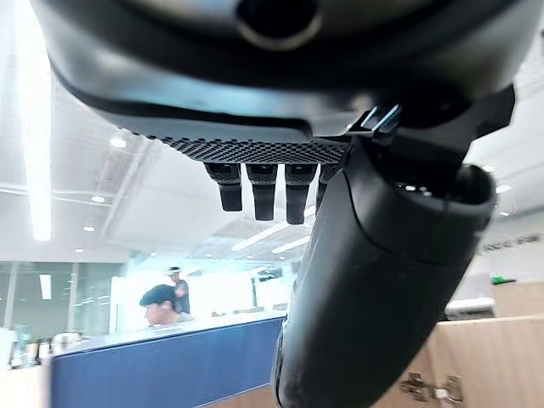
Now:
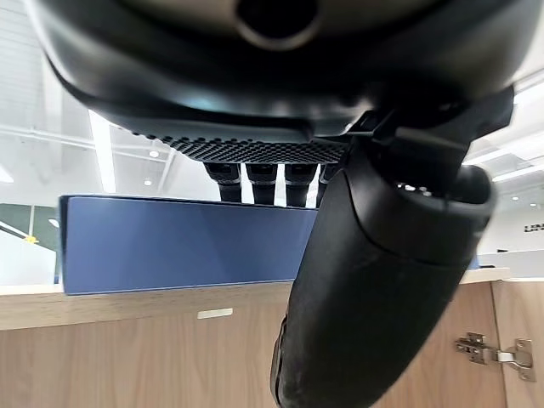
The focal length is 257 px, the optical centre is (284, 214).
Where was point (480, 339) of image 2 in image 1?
[419, 378]
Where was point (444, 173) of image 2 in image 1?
on the gripper
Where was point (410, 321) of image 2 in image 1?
on the gripper
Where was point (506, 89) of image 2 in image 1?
on the gripper
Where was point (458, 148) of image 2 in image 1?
on the gripper
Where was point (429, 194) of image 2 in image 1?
on the gripper
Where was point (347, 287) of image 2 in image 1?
on the gripper
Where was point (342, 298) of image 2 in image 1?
on the gripper
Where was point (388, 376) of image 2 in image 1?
on the gripper
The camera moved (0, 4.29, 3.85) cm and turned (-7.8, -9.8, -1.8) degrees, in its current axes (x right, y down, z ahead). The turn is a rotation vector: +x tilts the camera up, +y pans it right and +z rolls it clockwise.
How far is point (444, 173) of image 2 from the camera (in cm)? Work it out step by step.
Same point in image 1: it moves with the camera, so can't triangulate
Depth by eye ≈ 5.9 cm
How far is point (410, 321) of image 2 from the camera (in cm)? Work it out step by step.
Same point in image 1: it moves with the camera, so can't triangulate
Depth by eye ≈ 6.6 cm
